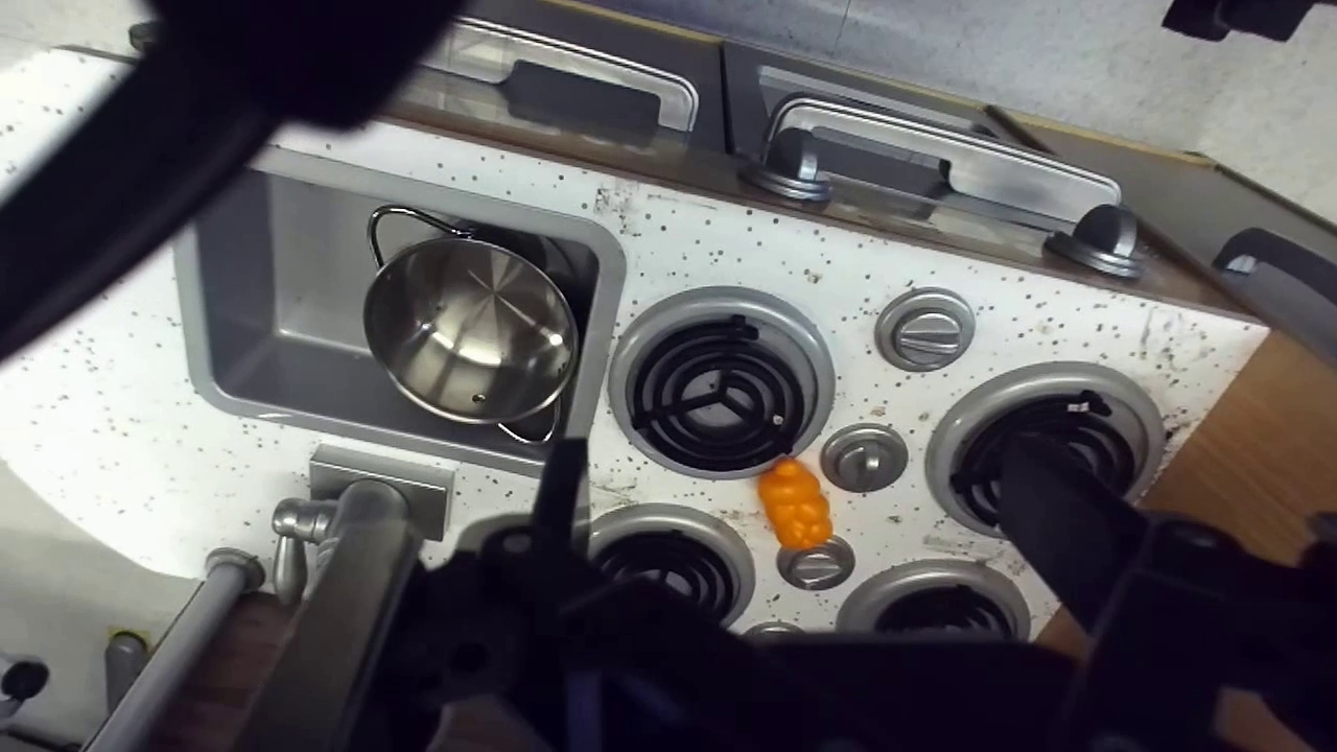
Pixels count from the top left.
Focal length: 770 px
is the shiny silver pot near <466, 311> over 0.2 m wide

no

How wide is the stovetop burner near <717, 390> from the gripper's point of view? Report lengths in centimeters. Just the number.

10.2

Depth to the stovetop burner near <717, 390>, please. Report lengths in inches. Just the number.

18.1

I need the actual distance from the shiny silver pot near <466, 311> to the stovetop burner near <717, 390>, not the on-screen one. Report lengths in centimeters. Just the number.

16.0

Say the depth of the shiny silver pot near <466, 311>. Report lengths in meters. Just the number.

0.467

